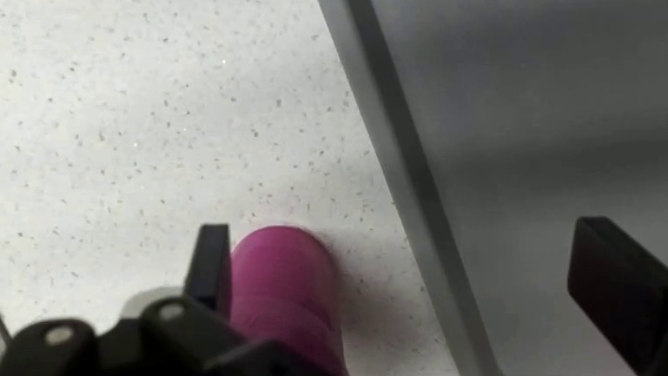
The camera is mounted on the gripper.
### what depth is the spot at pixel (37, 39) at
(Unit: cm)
approximately 29.8 centimeters

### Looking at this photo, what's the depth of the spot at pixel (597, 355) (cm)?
approximately 36.3 centimeters

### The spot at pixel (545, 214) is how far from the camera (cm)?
approximately 32.6 centimeters

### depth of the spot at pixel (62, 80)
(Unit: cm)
approximately 30.7 centimeters

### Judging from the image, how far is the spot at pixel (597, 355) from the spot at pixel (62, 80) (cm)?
approximately 32.0 centimeters

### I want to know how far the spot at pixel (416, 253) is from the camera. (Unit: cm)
approximately 33.3 centimeters

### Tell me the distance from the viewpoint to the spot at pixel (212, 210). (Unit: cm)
approximately 33.7 centimeters

